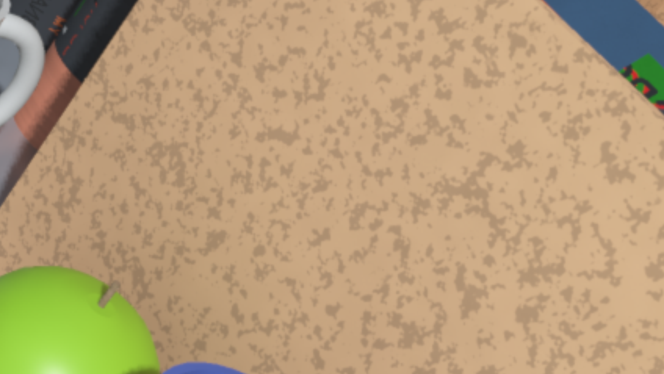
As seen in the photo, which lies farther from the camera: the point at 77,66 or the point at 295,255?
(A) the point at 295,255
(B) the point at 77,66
(B)

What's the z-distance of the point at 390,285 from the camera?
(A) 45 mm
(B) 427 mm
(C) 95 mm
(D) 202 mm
(B)

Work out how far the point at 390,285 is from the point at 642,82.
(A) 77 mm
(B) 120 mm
(B)

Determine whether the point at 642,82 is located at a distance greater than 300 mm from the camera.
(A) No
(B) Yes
(B)

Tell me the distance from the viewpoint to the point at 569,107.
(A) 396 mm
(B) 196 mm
(A)

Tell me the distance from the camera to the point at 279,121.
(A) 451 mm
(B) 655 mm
(A)

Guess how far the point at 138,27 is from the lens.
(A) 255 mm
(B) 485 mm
(B)

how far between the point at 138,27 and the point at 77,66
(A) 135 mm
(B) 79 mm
(A)

